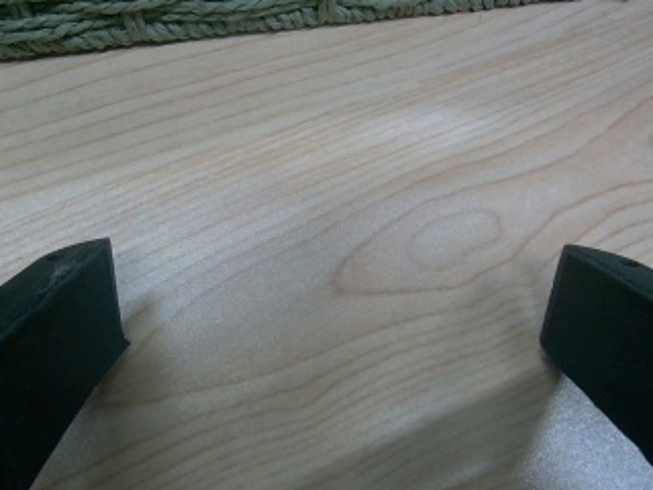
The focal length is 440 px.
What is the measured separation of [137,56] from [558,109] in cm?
12.2

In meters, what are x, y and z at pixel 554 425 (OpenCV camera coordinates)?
(0.046, 0.036, 0.093)

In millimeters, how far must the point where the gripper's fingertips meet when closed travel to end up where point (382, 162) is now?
33

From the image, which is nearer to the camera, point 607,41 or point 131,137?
point 131,137

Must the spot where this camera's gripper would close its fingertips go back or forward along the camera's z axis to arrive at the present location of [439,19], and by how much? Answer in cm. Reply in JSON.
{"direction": "forward", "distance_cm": 2.8}

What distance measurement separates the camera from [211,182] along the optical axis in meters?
0.111

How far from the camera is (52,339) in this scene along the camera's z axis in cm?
6.3

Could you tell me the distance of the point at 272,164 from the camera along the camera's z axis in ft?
0.376

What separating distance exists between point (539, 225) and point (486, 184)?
0.016 m

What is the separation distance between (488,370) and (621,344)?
2.9 centimetres

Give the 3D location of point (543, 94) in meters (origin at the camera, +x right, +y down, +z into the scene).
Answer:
(0.062, -0.043, 0.131)

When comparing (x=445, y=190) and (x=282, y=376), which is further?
(x=445, y=190)

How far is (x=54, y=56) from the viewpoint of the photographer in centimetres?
12.5

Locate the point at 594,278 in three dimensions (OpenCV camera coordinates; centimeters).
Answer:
(4.4, 0.6, 7.7)

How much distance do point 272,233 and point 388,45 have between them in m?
0.072

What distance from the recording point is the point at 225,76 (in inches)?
4.98

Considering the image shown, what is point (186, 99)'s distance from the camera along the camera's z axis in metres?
0.122

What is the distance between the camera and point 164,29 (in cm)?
12.6

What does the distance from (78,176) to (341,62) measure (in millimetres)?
81

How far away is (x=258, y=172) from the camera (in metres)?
0.113

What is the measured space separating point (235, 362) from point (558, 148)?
0.100 metres

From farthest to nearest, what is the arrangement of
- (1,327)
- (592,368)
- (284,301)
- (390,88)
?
(390,88) > (284,301) > (592,368) > (1,327)

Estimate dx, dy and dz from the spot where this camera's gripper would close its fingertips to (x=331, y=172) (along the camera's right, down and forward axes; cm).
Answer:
(0.1, -2.6, 0.1)

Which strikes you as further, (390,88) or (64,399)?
(390,88)

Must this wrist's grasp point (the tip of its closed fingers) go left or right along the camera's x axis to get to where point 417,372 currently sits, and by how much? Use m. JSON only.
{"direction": "right", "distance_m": 0.019}

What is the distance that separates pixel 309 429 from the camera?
88mm

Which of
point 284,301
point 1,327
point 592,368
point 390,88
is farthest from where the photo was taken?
point 390,88
